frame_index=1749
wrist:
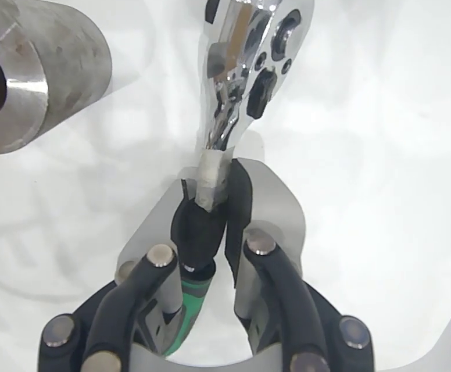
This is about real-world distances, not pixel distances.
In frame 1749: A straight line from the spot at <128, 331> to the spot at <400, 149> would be 15.9 centimeters long.
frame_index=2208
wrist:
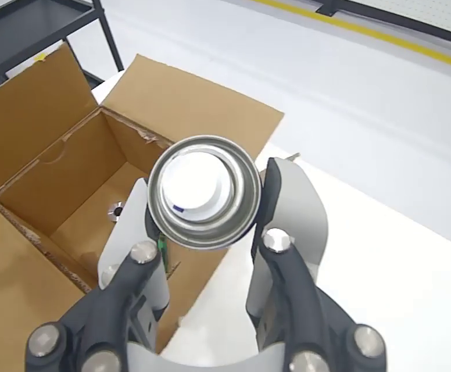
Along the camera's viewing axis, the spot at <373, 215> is 52.4 centimeters out.
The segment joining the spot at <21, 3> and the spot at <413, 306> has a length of 132.9 centimeters.
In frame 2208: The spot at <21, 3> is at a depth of 86.2 centimeters.
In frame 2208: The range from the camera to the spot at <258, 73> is 166.2 centimeters.
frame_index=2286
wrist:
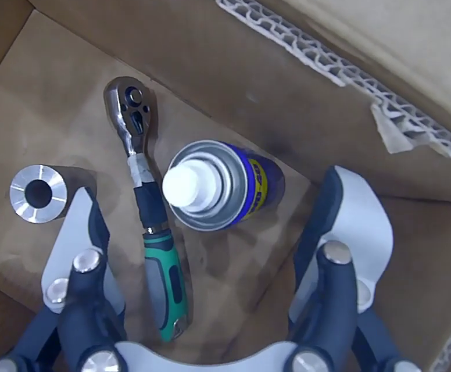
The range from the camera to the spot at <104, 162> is 22.2 centimeters.
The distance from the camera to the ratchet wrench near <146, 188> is 20.0 centimeters.
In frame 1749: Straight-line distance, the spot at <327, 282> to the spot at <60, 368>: 16.1 centimeters.
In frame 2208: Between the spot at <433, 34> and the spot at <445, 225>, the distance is 149.2 centimeters.
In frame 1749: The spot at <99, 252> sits 17.1 centimeters from the camera.
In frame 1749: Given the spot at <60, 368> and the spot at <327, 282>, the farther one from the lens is the spot at <327, 282>.
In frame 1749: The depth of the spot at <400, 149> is 15.6 centimeters.
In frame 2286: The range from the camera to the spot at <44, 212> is 17.6 centimeters.
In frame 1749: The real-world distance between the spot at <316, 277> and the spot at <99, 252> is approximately 13.7 centimeters.
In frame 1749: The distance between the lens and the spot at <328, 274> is 18.4 centimeters.
